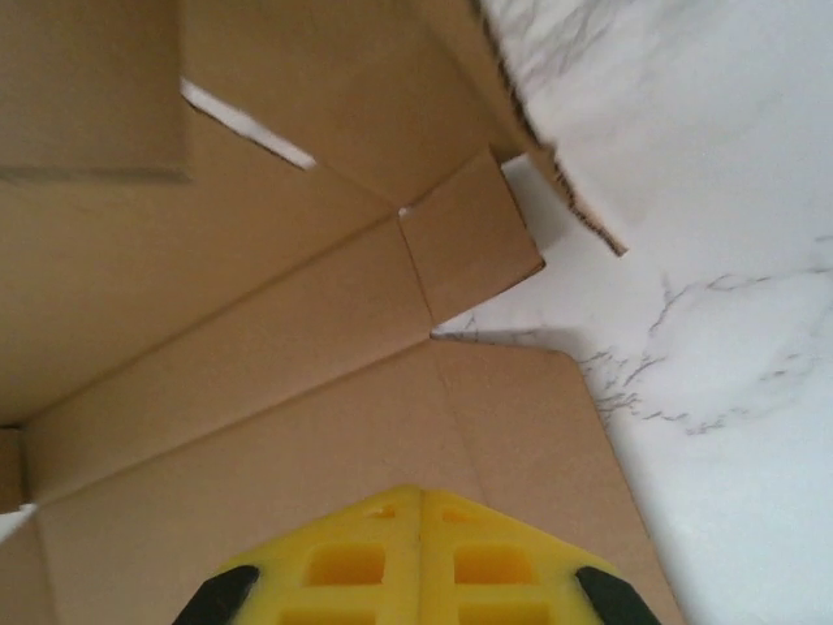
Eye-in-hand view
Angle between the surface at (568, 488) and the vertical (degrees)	89°
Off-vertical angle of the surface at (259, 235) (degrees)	4°
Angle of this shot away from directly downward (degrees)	25°
